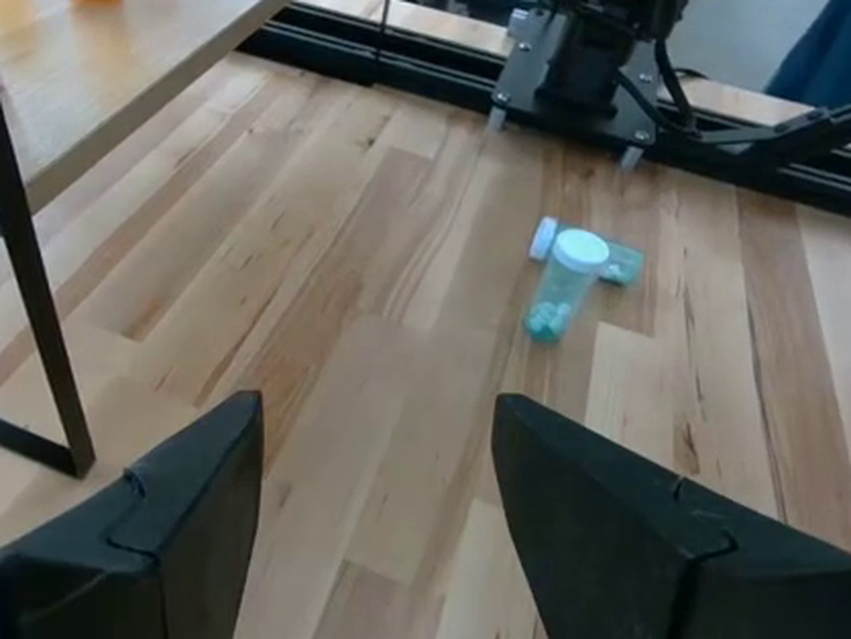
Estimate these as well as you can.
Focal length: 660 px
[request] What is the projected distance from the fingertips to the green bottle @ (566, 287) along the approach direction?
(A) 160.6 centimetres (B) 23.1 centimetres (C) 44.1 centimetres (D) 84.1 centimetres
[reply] (B)
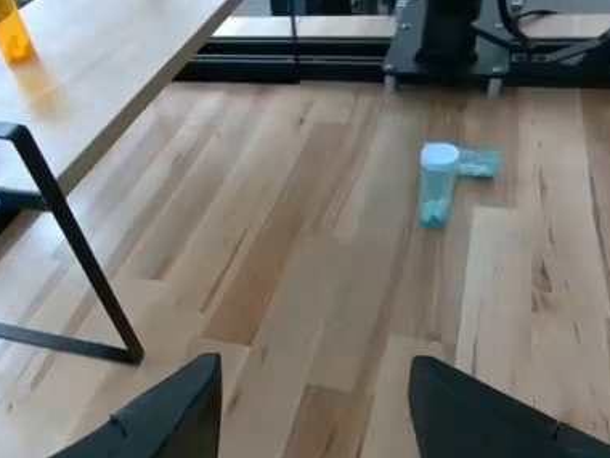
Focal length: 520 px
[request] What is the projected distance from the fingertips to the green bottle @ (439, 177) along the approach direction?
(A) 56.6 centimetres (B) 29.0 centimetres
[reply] (B)
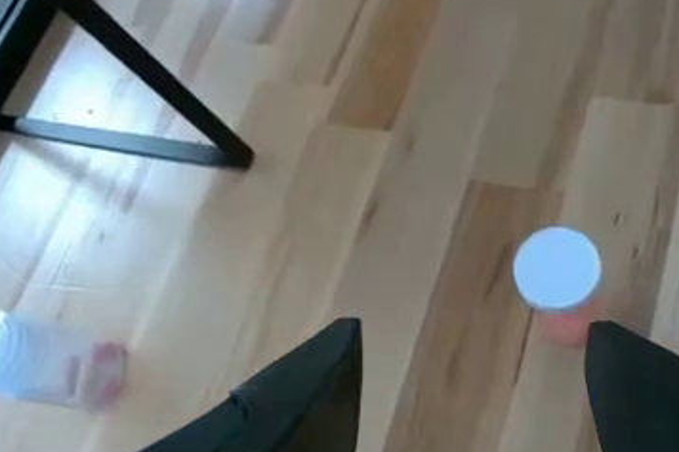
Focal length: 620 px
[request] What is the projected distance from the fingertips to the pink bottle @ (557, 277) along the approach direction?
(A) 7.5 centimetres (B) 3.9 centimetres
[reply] (A)
